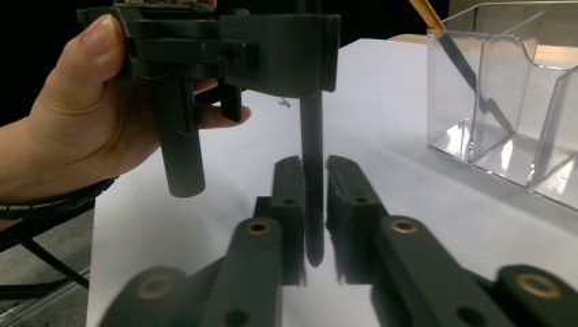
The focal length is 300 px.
**Question:** Does the dark utensil seen at (461,63) lie beyond 9.3 cm of the camera? Yes or no?
**Answer:** yes

**Question:** Pick the nearer of the organizer seen at (505,102) and point (214,23).
**Answer:** point (214,23)

**Question:** Distance of the organizer seen at (505,102) relative to the dark utensil seen at (461,63)? I need it in cm.
**Answer:** 4 cm

**Question:** I'm trying to tell which is farther from the camera, point (491,172) or point (577,91).
**Answer:** point (491,172)

**Question:** Which would the camera see as farther away: point (537,47) or point (62,151)?
**Answer:** point (537,47)

**Question:** how far between point (491,172) and point (62,151)
I need it in cm.
**Answer:** 28 cm

